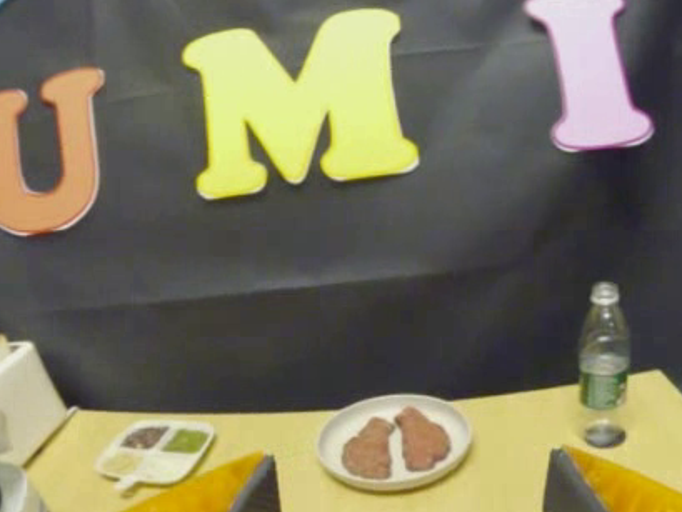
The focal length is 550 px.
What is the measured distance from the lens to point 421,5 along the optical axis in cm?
75.8

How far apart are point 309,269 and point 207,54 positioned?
0.433 meters

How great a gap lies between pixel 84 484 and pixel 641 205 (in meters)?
0.967

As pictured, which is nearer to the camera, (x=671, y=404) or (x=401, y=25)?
(x=671, y=404)

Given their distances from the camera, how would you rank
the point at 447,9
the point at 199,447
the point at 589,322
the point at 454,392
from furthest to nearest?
the point at 454,392
the point at 447,9
the point at 199,447
the point at 589,322

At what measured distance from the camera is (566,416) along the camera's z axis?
633mm

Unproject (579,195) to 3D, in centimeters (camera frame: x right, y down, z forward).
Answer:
(37.1, -10.8, 77.3)

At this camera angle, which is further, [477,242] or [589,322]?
[477,242]

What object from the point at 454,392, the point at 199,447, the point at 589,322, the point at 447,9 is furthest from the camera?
the point at 454,392

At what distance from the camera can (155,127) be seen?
0.818 m

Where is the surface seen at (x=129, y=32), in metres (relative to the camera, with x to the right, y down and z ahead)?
(-0.372, -0.427, 0.789)

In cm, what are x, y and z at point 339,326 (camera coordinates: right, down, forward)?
(-0.4, 12.6, 84.4)

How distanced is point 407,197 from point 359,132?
0.137 m

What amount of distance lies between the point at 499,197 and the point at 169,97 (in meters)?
0.560

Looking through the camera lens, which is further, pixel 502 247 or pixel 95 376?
pixel 95 376

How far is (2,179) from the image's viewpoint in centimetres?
82.7

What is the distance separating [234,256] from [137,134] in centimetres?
28.3

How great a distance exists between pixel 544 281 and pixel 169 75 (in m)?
0.719

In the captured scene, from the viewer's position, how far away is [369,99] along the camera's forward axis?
79.4 centimetres

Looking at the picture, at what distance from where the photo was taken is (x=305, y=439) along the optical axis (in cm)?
69.1

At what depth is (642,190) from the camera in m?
0.761

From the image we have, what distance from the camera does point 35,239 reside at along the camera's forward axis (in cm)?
84.7

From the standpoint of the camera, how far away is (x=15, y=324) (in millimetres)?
877
